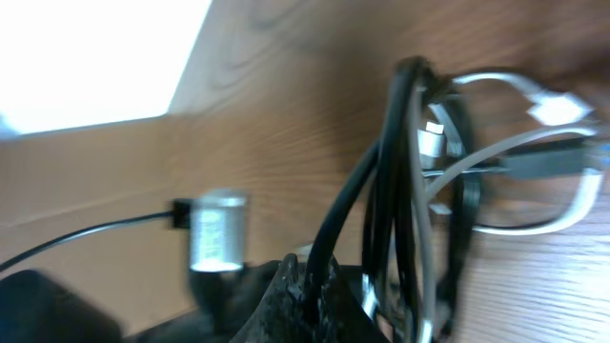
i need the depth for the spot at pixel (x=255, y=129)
44.0 cm
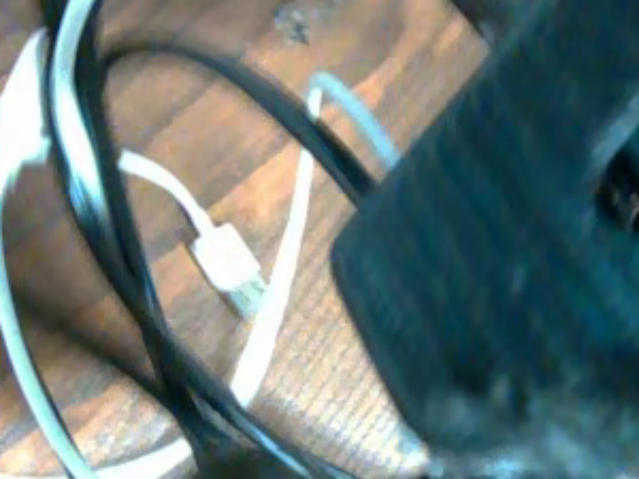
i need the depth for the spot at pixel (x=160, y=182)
21.2 cm
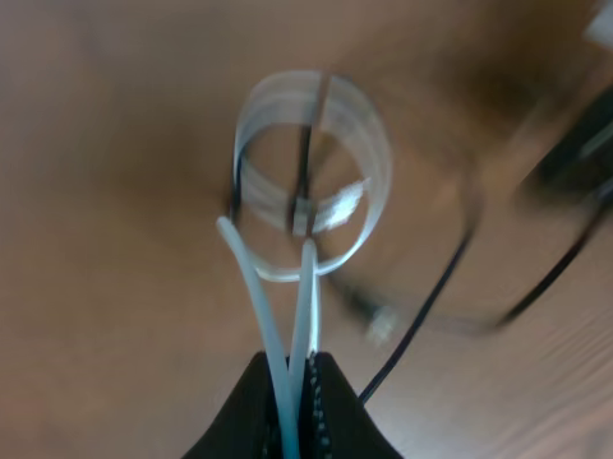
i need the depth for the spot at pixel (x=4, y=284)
25.8 cm
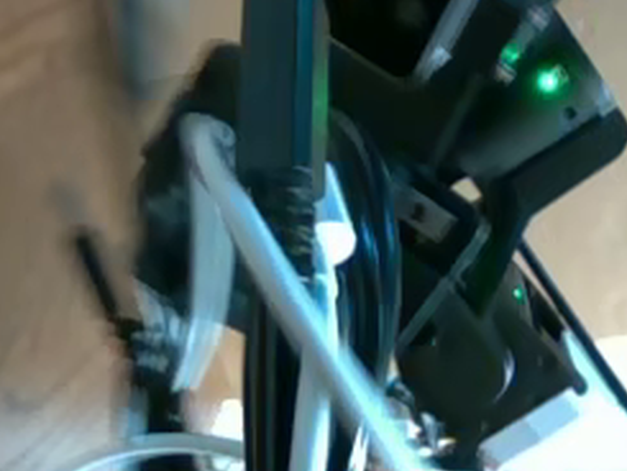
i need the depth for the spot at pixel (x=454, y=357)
32.0 cm
